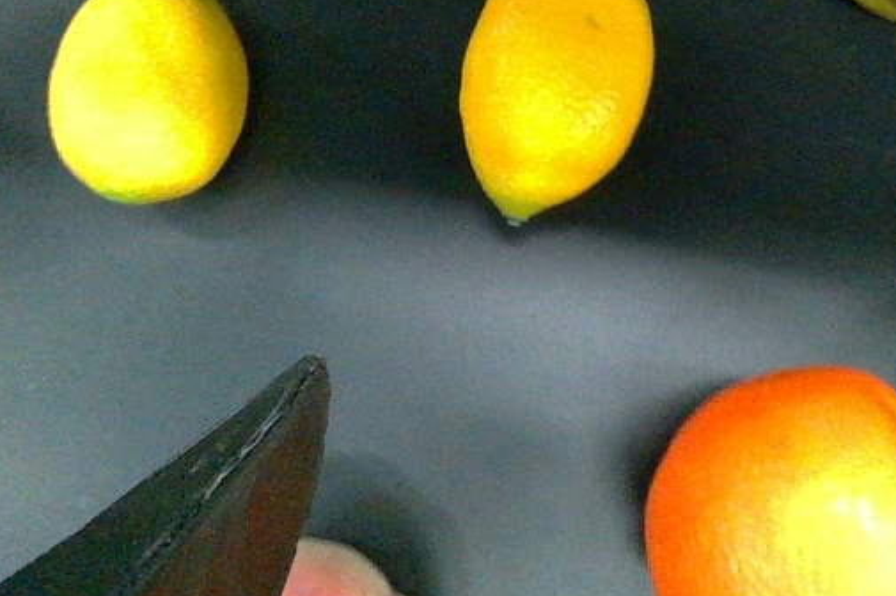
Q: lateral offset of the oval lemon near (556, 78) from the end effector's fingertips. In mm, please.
For the oval lemon near (556, 78): 8 millimetres left.
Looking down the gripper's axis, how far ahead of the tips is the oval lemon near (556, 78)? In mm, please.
Estimated 123 millimetres.
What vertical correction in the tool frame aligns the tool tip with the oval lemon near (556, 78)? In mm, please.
Move 4 millimetres up.
